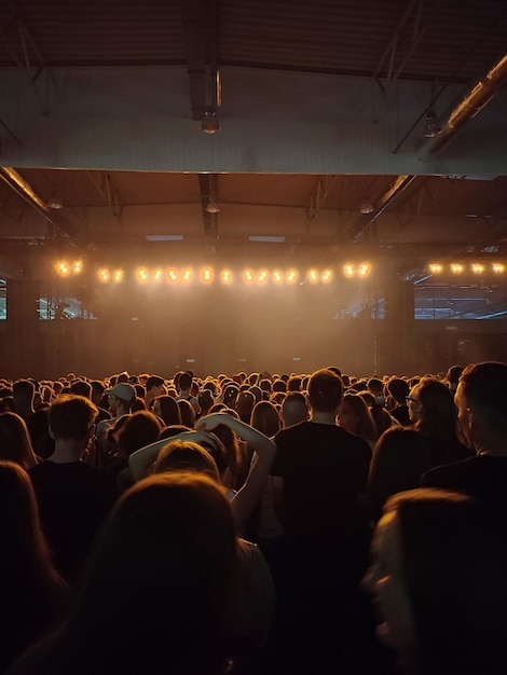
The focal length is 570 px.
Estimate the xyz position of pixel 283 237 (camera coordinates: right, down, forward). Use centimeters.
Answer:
(92, -311, 1769)

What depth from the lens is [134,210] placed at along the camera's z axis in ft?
48.5

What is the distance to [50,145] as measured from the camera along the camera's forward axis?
757 cm

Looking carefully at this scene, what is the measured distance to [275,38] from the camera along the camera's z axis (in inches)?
258

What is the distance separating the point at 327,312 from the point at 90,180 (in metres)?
12.9

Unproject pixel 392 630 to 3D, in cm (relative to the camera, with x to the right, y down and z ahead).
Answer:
(28, 59, 114)

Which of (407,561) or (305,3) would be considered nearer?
(407,561)

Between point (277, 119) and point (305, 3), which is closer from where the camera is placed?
point (305, 3)

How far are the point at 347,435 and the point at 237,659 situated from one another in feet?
6.70

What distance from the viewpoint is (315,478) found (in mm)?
3154

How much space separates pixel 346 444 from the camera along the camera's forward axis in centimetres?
325

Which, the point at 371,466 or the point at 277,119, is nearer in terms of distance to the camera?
the point at 371,466

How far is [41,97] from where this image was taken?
7.50 metres

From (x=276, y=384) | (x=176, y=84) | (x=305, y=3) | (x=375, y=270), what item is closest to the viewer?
(x=305, y=3)

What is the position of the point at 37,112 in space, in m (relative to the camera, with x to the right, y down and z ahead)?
(-2.87, -2.99, 7.54)

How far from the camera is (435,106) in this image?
25.2 ft

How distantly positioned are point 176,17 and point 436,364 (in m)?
18.0

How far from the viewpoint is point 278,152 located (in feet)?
25.2

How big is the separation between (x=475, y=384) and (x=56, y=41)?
6.63m

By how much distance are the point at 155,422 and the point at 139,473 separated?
110cm

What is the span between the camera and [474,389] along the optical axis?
7.16ft

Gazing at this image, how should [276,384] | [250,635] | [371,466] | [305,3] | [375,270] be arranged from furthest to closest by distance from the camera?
[375,270], [276,384], [305,3], [371,466], [250,635]

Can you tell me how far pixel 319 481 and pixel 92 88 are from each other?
648 cm
